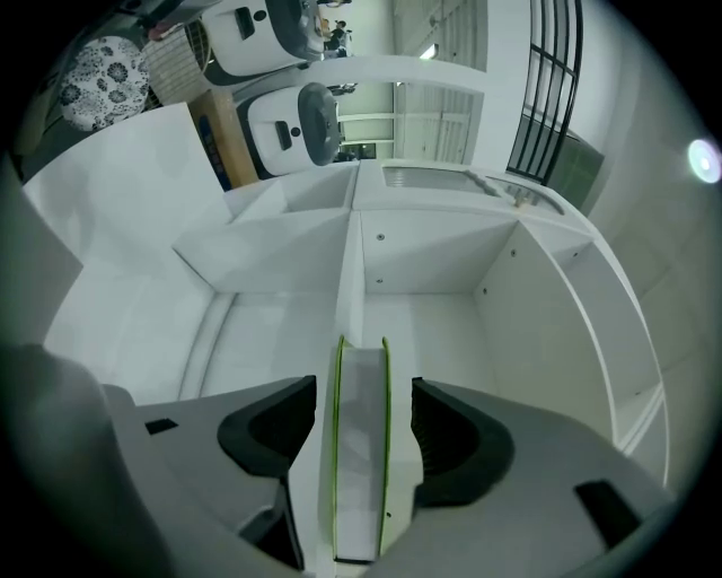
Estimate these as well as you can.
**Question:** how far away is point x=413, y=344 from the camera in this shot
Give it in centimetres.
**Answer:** 35.8 centimetres

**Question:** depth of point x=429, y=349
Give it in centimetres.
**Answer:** 34.7 centimetres

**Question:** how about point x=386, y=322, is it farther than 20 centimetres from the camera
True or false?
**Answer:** True

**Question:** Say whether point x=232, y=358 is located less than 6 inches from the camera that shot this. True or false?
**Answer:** False

